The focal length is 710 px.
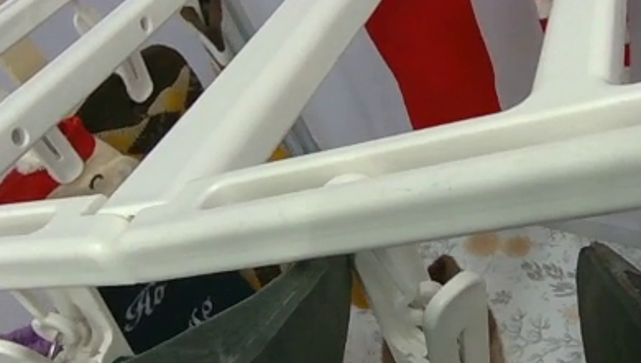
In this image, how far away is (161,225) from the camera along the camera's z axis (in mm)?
141

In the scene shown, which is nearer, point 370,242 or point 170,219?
point 370,242

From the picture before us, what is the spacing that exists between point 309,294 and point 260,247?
0.069 ft

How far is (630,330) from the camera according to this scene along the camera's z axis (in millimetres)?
92

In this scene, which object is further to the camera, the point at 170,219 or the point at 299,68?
the point at 299,68

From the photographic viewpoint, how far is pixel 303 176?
14.1 cm

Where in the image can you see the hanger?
(620, 122)

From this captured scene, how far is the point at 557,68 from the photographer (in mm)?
129

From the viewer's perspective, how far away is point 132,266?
145 mm

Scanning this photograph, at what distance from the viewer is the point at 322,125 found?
89.6 cm

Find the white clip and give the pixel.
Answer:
(454, 349)

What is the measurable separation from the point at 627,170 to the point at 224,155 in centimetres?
9.9

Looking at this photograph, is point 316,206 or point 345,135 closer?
point 316,206

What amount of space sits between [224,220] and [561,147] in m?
0.062

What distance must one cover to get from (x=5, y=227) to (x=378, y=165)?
0.092 meters

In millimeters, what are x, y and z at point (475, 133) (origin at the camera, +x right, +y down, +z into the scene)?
(27, -8, 121)

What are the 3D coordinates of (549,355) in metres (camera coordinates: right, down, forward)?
(0.214, 0.164, 0.639)

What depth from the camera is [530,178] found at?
0.105 metres

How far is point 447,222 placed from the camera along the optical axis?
0.114 metres
